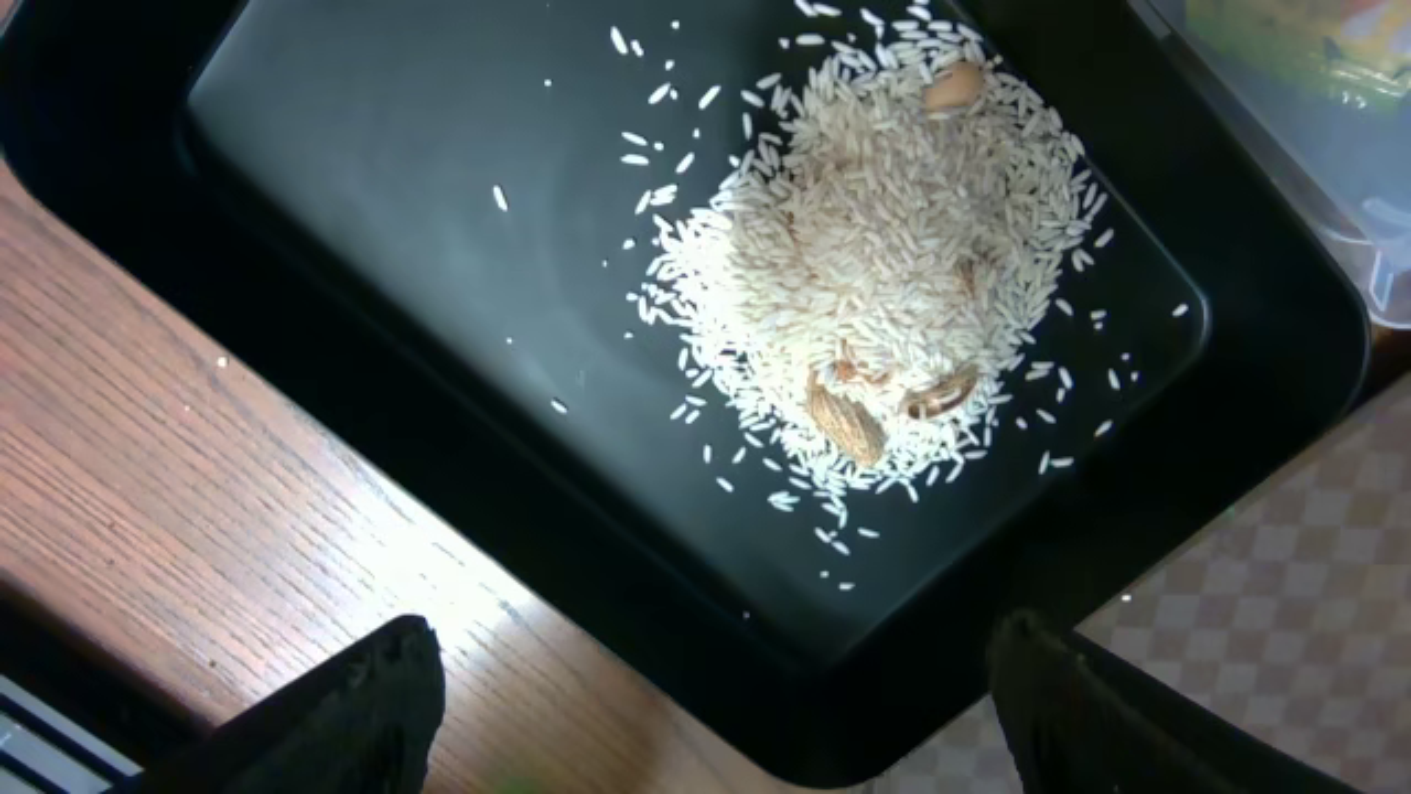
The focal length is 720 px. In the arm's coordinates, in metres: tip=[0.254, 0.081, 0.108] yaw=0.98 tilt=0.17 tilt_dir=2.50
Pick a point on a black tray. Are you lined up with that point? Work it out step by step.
Black tray: at (364, 294)
Spot straight below the gripper: (705, 401)
Offset right in the picture ~ -0.096 m
Offset up in the picture ~ 0.030 m
Picture right, in the arm's axes = (cos(yaw), sin(yaw)) = (cos(0.98), sin(0.98)) = (0.557, 0.830)
Picture up, in the arm's axes = (-sin(yaw), cos(yaw)) = (-0.830, 0.557)
Move = offset right * picture right + offset up * picture up = -0.096 * (0.557, 0.830) + 0.030 * (-0.830, 0.557) = (-0.078, -0.063) m
New position = tip + move = (0.254, 0.081) + (-0.078, -0.063) = (0.176, 0.018) m
Length of the move = sqrt((-0.078)**2 + (-0.063)**2) = 0.100 m
Lined up (within 0.02 m)? 0.100 >= 0.02, so no
